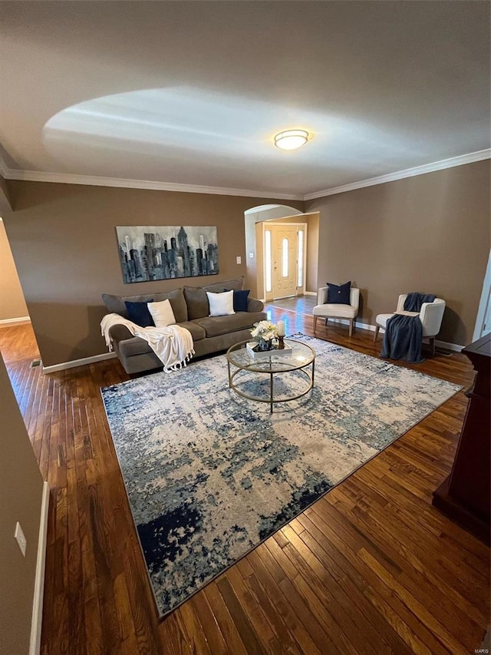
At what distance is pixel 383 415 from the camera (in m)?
2.34

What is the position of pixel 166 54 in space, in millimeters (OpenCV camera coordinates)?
(-394, -1366, 1306)

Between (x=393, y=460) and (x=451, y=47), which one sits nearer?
(x=451, y=47)

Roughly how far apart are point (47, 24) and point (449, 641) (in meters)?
2.99

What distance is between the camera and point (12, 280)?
236 inches

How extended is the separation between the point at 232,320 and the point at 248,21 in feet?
9.98

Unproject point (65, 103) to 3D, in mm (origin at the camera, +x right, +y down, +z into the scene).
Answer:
(-1179, -1468, 1706)

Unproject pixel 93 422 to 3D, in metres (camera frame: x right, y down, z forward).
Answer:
(-1.44, 0.91, 2.48)

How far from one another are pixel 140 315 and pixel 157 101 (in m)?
2.40

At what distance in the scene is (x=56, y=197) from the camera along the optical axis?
10.7 ft

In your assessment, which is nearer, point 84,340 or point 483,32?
point 483,32

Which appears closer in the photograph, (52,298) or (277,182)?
(52,298)

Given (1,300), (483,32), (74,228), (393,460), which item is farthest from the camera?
(1,300)

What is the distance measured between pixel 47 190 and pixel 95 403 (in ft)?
8.74

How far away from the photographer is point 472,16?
45.8 inches

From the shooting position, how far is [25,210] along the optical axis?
312 centimetres

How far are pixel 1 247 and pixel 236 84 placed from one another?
692 cm

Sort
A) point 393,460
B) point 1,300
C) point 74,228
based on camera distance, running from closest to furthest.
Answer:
point 393,460 < point 74,228 < point 1,300

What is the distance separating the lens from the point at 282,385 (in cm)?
292

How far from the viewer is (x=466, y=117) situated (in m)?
2.15

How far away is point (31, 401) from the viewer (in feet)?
9.45

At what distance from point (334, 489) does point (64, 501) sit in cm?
174

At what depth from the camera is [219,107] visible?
5.94 feet
